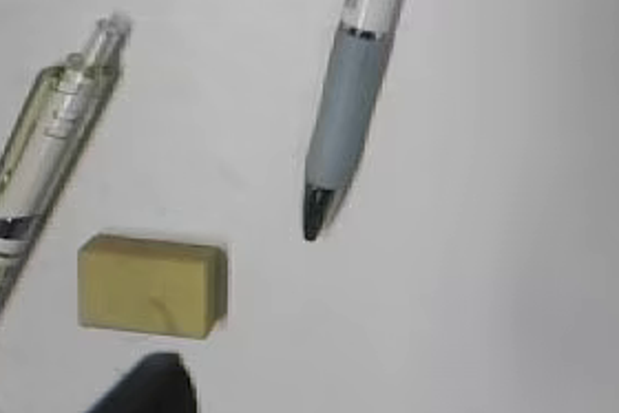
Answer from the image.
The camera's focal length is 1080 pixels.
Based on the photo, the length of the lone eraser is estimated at 1.4 inches.
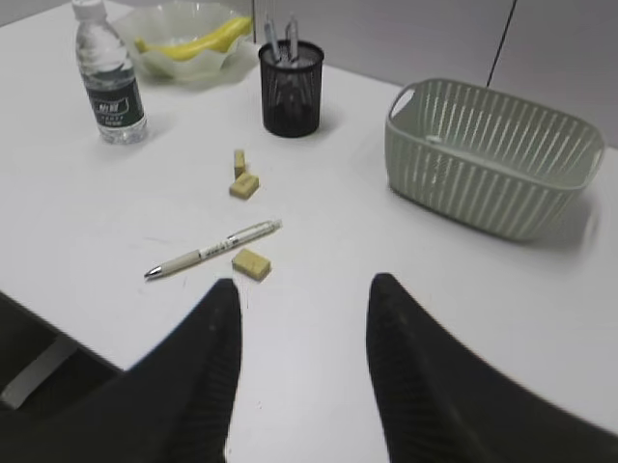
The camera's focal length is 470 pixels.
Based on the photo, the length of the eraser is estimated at 1.4 inches.
